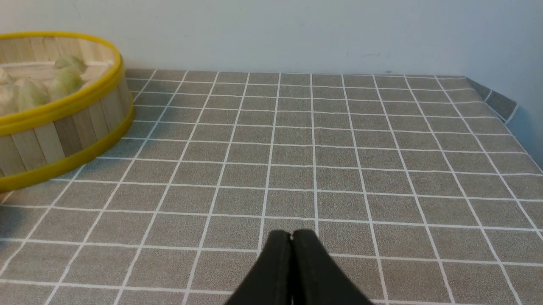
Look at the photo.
1. How far does the camera sit from the spot at column 228, row 199 (mm)?
365 millimetres or so.
2. How far does the camera sit from the spot at column 164, row 172 (mm)?
398 millimetres or so.
3. How far does the camera sit from the spot at column 325, row 78 (mm)?
594 millimetres or so.
4. How far does the camera sit from the spot at column 137, row 197 (mm)?
367 millimetres or so.
